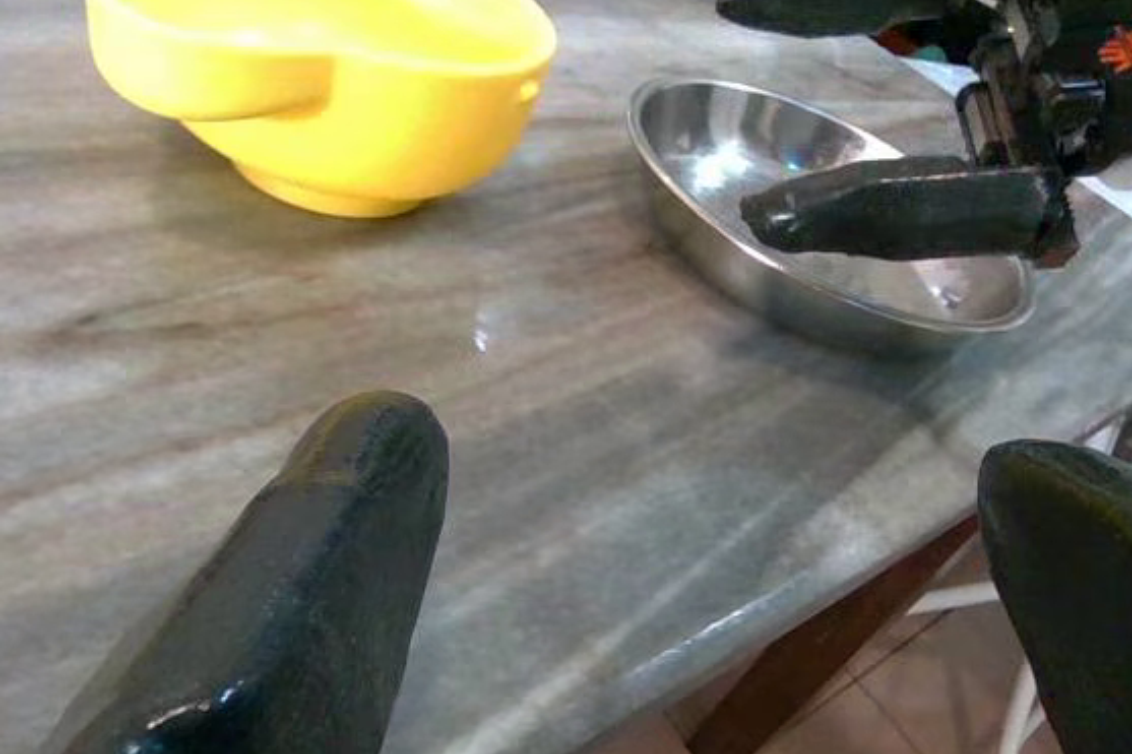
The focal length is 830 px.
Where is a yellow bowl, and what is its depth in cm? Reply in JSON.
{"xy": [395, 59], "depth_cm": 18.2}
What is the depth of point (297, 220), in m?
0.219
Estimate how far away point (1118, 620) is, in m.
0.075
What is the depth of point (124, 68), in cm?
16.6
